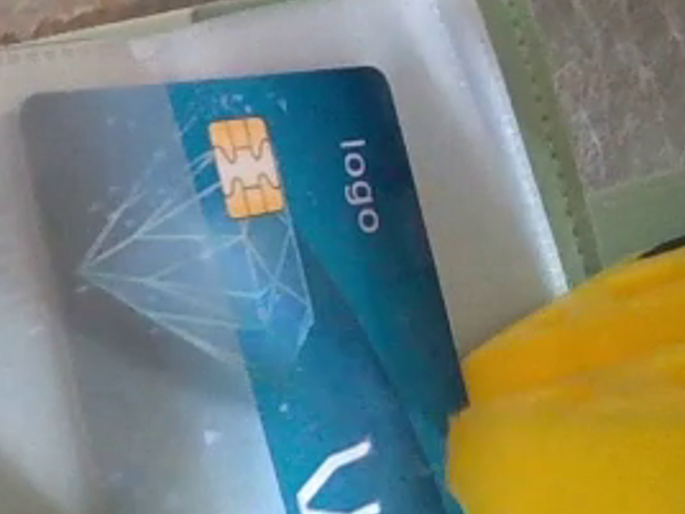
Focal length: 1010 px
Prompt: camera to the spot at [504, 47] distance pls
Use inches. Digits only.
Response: 6.3

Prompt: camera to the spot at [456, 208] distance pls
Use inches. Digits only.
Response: 5.5

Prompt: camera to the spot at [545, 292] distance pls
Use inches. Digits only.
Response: 5.9

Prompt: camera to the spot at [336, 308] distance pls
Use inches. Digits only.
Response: 4.6

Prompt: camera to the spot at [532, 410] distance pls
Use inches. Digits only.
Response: 4.4

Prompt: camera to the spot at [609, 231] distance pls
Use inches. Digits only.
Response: 7.0

